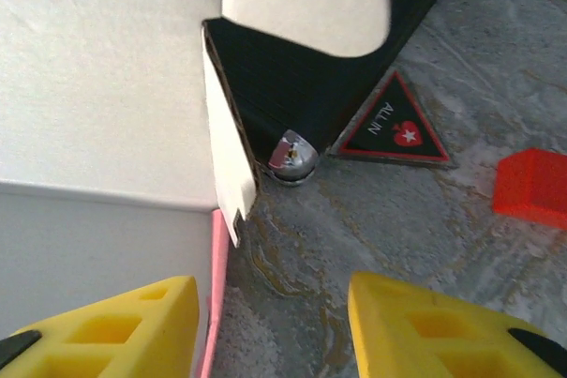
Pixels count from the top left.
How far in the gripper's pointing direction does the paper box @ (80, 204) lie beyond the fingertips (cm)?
10.5 centimetres
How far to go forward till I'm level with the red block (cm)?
7.8 centimetres
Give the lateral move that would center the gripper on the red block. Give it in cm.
right by 12.2 centimetres
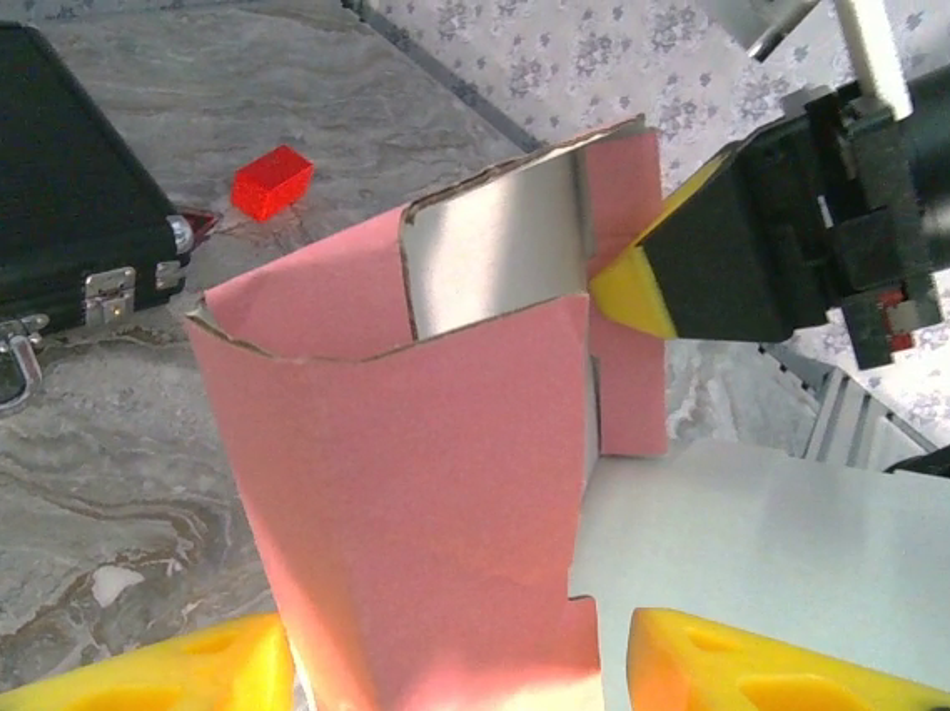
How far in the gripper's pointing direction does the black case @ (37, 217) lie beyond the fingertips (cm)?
26.8 centimetres
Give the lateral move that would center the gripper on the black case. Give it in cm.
left by 21.5 centimetres
